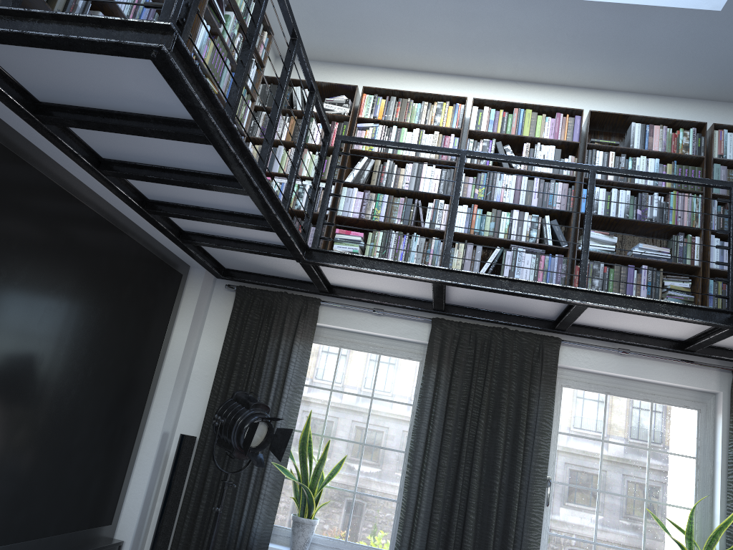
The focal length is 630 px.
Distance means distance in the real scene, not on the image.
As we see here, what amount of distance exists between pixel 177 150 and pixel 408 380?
8.77 ft

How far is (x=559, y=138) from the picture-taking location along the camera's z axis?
193 inches

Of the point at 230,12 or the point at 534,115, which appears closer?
the point at 230,12

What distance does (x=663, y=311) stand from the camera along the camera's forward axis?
3.75 m

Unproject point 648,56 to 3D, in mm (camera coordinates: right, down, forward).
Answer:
(2123, -1448, 4770)

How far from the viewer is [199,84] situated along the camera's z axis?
230cm

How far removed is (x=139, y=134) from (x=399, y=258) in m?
2.45

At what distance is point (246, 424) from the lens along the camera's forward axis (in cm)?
387

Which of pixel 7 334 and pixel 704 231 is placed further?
pixel 704 231

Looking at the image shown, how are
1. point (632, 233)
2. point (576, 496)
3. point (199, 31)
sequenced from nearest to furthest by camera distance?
point (199, 31), point (576, 496), point (632, 233)

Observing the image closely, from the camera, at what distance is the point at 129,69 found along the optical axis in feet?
7.53

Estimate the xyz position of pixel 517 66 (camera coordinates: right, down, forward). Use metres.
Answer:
(1.23, -1.50, 5.18)

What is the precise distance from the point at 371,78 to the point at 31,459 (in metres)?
3.86

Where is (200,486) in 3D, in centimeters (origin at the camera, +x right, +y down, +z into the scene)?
(-119, 169, 452)

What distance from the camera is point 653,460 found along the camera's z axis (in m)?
4.48

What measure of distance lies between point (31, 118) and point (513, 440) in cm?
351

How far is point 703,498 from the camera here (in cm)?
410

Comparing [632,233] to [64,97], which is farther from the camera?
[632,233]

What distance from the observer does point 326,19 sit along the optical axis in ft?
16.7

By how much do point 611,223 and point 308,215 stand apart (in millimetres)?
2293

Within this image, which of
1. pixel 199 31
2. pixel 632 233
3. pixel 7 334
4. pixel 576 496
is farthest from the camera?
pixel 632 233

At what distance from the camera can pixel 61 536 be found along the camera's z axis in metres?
3.68

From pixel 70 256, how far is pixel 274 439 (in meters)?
1.64
